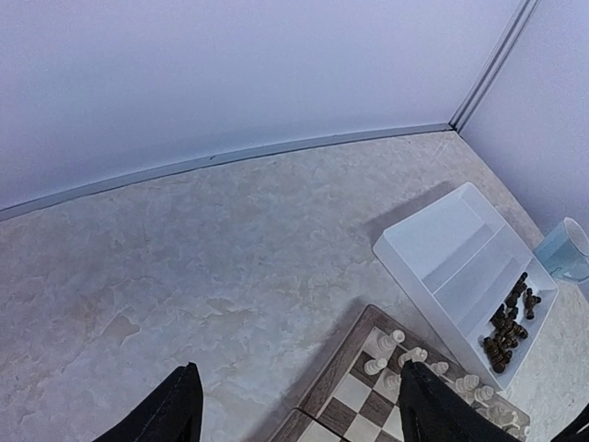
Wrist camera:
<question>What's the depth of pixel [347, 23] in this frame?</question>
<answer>39.9 cm.</answer>
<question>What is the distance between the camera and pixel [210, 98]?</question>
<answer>40.4 cm.</answer>
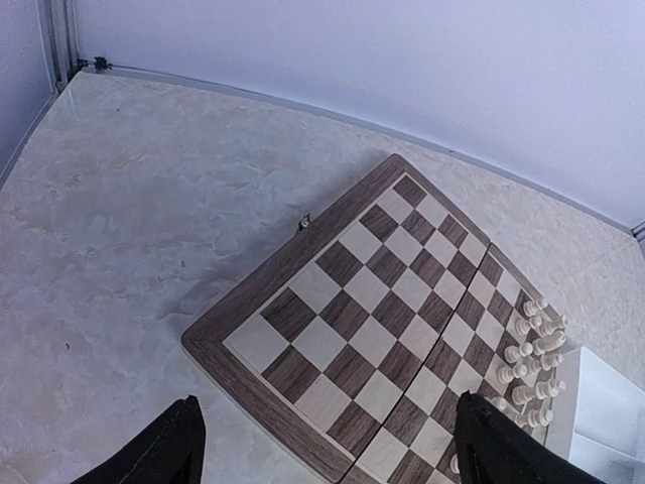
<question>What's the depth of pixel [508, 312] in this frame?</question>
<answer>32.1 cm.</answer>
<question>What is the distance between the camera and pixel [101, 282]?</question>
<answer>23.5 cm.</answer>
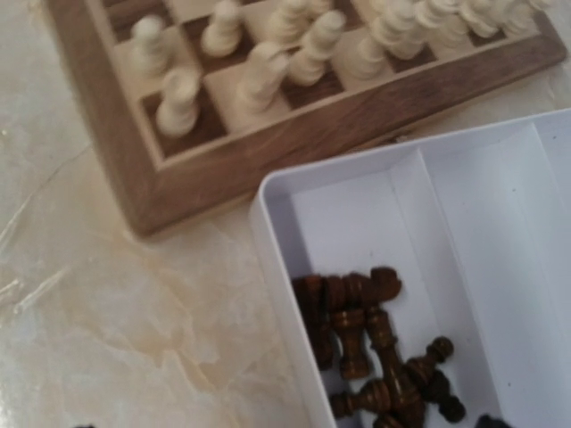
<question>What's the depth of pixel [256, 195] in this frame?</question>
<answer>18.5 cm.</answer>
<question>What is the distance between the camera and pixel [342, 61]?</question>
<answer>21.7 cm.</answer>
